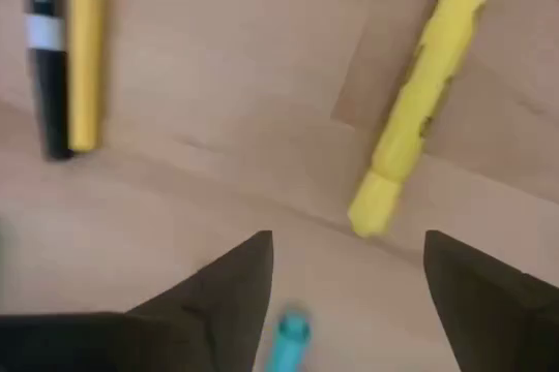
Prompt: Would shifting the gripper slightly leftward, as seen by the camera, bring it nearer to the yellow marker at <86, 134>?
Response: yes

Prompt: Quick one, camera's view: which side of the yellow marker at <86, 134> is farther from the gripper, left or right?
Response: left

